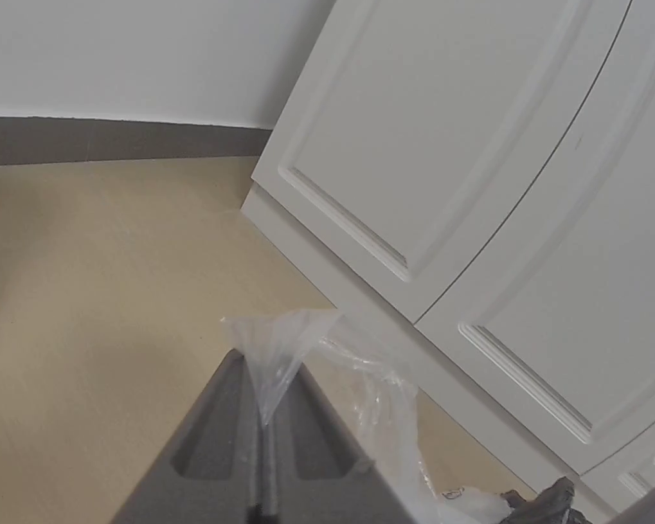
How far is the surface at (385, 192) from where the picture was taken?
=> 50.8 centimetres
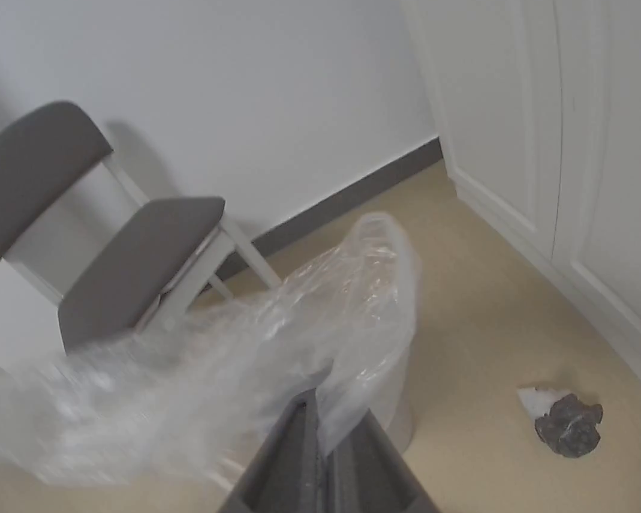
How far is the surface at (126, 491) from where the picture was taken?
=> 68.3 centimetres
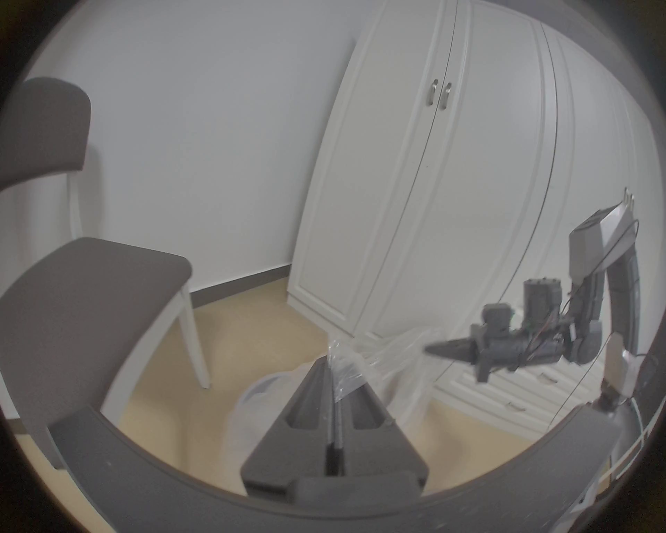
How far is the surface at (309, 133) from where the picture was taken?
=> 78.7 centimetres
